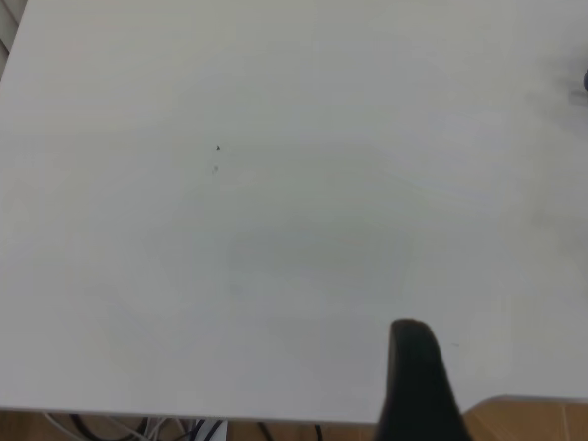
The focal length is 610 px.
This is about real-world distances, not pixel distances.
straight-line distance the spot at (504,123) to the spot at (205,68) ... 29.4 cm
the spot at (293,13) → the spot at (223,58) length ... 9.0 cm
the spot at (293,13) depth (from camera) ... 64.0 cm
